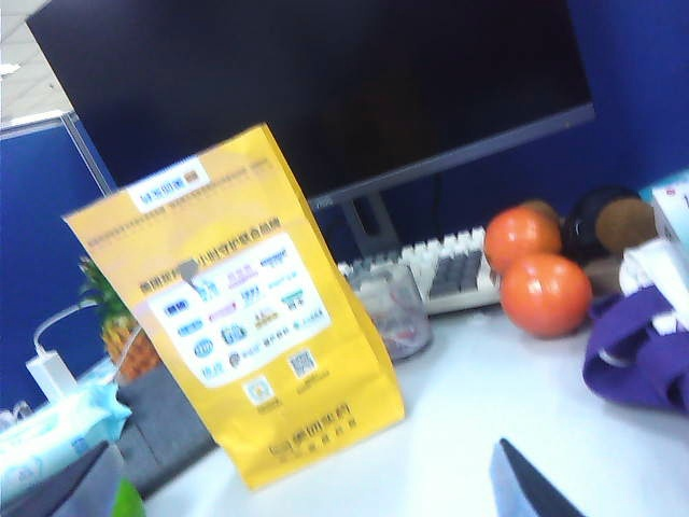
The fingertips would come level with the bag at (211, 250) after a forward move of 25 cm.
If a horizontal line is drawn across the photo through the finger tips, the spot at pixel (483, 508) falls below it.
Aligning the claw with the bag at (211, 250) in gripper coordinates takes 10 cm to the left and 10 cm down.
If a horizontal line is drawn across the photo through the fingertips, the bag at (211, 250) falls above it.
